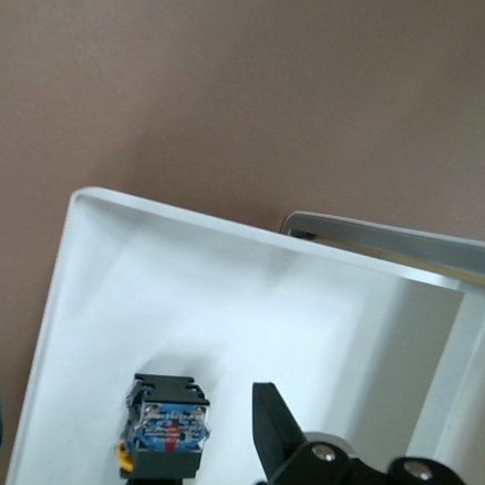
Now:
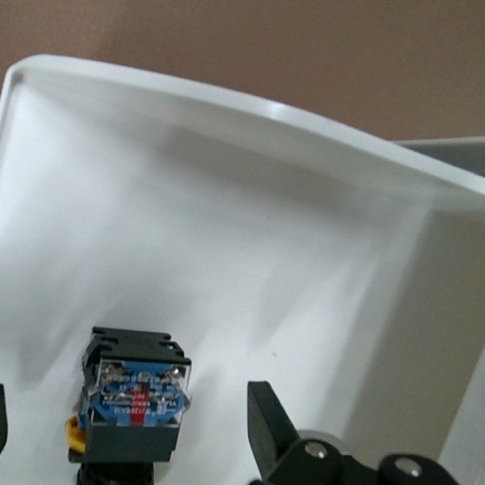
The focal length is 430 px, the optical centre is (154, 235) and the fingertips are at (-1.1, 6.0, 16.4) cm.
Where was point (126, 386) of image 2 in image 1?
[161, 421]
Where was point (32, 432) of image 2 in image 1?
[90, 454]
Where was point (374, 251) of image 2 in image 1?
[354, 317]
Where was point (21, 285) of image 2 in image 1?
[84, 343]
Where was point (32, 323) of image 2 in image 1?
[90, 373]
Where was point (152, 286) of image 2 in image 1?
[180, 343]
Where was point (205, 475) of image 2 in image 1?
out of view
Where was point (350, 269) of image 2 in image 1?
[335, 330]
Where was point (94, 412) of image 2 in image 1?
[139, 441]
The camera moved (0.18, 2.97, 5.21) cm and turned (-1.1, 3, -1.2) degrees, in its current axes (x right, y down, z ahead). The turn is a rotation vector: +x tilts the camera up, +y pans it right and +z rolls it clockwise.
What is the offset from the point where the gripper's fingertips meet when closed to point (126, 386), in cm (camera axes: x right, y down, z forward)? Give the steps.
Match in image 1: (161, 421)
Lens distortion: small
Corrected for the turn = (161, 421) rotated by (1.1, -3, 1.2) degrees = (135, 411)
Disparity in y = 411 - 386 = 25 px
Pixels from centre = 411 - 235 = 176 px
Depth = (focal length · move down - pixels from centre · move ahead) / disparity = (430 · 2.97 - 176 · 5.21) / 25 = (1277.1 - 916.96) / 25 = 360.14 / 25 = 14.4 cm
Right of the camera = (x - centre x) · depth / focal length = (126 - 154) · 14.4 / 430 = -0.9 cm
Down from the camera = (y - centre y) · depth / focal length = (386 - 235) · 14.4 / 430 = 5.1 cm
From the fingertips = (right, down, depth) - fingertips = (-0.9, 5.1, 14.4) - (-1.1, 6.0, 16.4) = (0.2, -0.9, -2.0) cm
Between the fingers? maybe
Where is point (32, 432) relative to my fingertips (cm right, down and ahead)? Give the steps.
Match in image 1: (90, 454)
Lens distortion: small
Corrected for the turn = (90, 454) rotated by (1.1, -3, 1.2) degrees = (63, 444)
Disparity in x = 63 - 32 = 31 px
Pixels from centre = 63 - 154 = -91 px
Depth = (focal length · move right - pixels from centre · move ahead) / disparity = (430 · 0.18 - (-91) · 5.21) / 31 = (77.4 - (-474.11)) / 31 = 551.51 / 31 = 17.8 cm
Right of the camera = (x - centre x) · depth / focal length = (32 - 154) · 17.8 / 430 = -5.1 cm
Down from the camera = (y - centre y) · depth / focal length = (432 - 235) · 17.8 / 430 = 8.2 cm
From the fingertips = (right, down, depth) - fingertips = (-5.1, 8.2, 17.8) - (-1.1, 6.0, 16.4) = (-4.0, 2.2, 1.4) cm
Between the fingers? no
